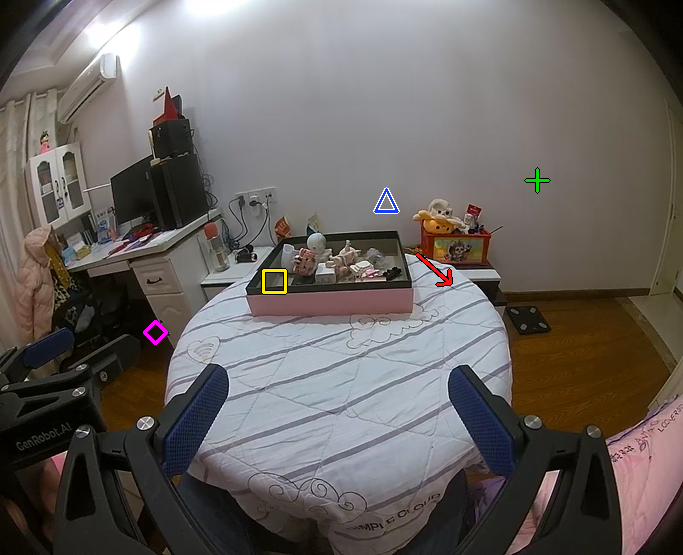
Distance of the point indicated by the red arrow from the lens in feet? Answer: 1.6 ft
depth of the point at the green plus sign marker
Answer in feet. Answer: 3.5 ft
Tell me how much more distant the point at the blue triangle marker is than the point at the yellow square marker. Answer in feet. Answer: 2.4 ft
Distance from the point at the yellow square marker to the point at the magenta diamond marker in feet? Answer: 5.6 ft
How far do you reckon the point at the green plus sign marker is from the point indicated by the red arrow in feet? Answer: 4.1 ft
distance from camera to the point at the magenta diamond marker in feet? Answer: 5.4 ft
